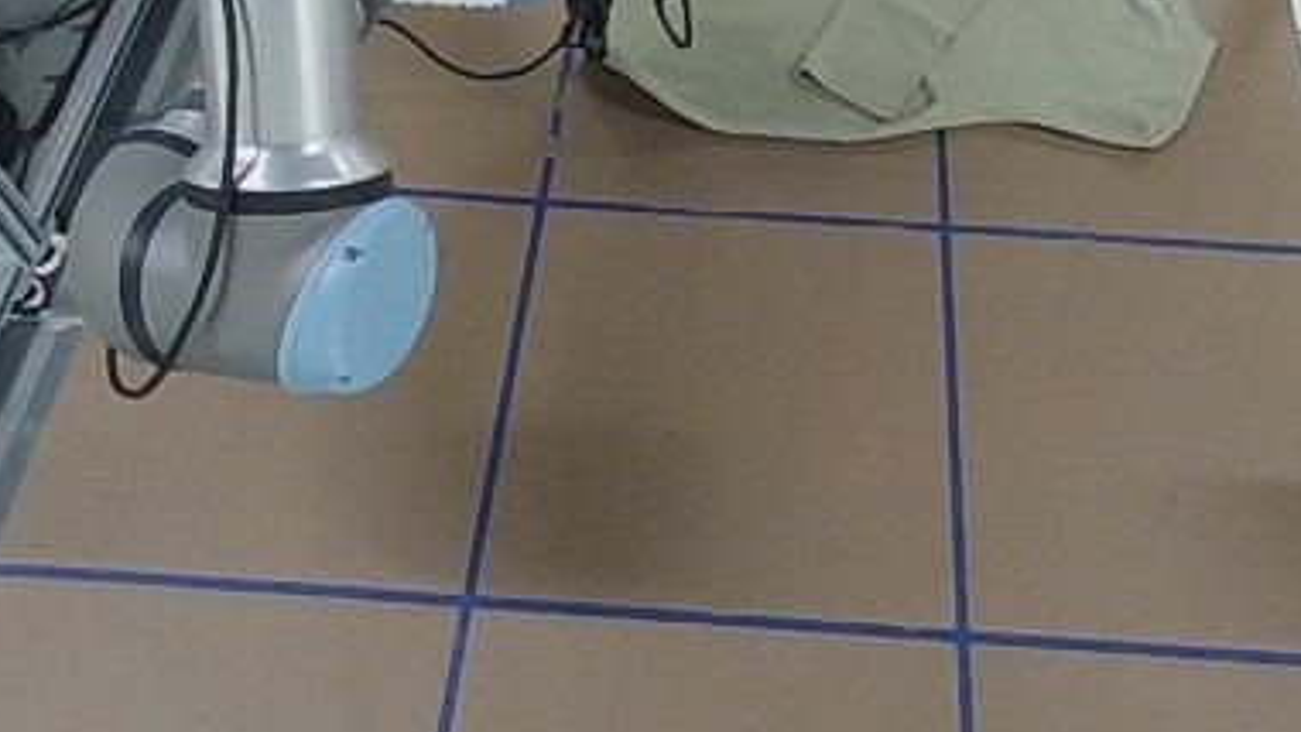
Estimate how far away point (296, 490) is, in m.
1.079
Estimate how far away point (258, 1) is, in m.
0.670
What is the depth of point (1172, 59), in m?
1.358
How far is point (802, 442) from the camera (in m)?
1.103
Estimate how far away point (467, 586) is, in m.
1.030
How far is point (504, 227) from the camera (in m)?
1.236
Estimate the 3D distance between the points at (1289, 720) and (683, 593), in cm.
47.6
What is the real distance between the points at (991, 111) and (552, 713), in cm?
73.1
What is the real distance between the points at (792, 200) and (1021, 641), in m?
0.471
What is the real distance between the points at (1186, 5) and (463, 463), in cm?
93.3
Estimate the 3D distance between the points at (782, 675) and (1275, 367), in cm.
53.5
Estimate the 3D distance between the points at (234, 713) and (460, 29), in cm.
73.8
